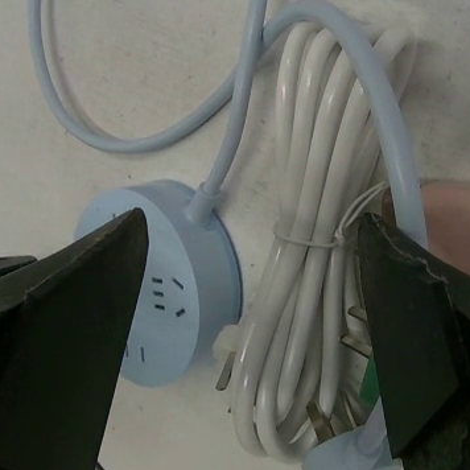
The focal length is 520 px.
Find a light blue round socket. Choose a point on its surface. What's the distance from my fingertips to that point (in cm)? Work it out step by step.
Where the fingertips would meet: at (251, 223), depth ~ 14.9 cm
Light blue round socket: at (189, 297), depth ~ 23.1 cm
Ahead = object depth - fingertip depth = 23.1 - 14.9 = 8.2 cm
Right of the fingertips ~ -3.1 cm
Down from the fingertips ~ 4.2 cm
Total distance = sqrt(ahead**2 + right**2 + down**2) = sqrt(8.2**2 + (-3.1)**2 + 4.2**2) = 9.7 cm
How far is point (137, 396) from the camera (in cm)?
30.9
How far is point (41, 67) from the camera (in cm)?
33.7
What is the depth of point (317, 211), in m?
0.183
